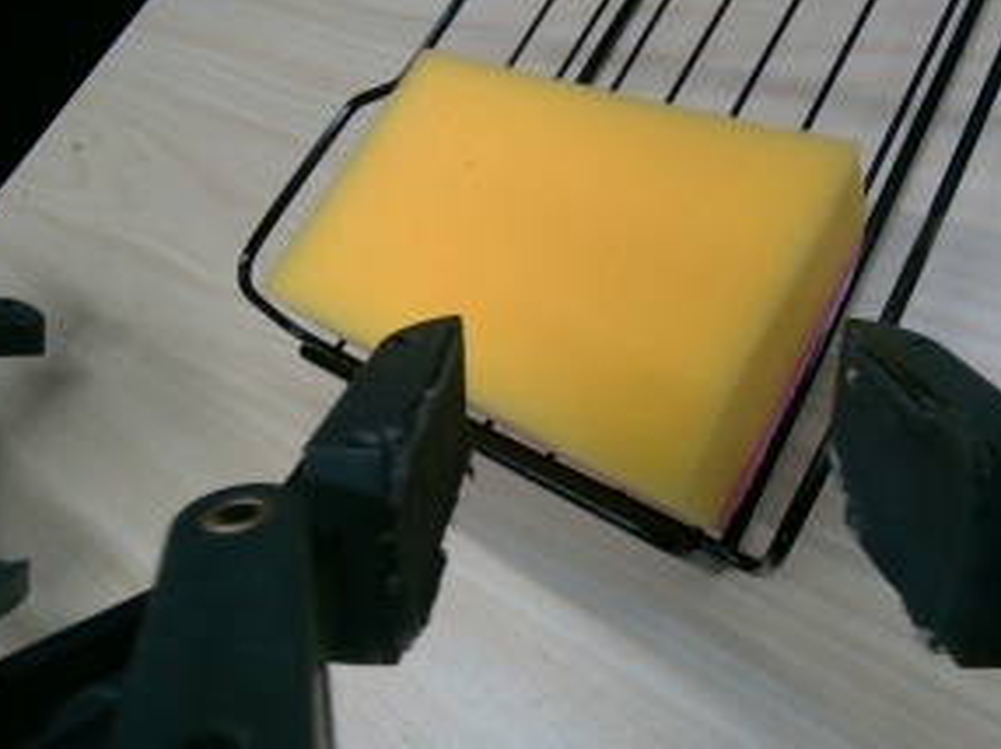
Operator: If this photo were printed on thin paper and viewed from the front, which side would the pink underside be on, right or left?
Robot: right
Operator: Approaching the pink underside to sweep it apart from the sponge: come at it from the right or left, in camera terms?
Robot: left
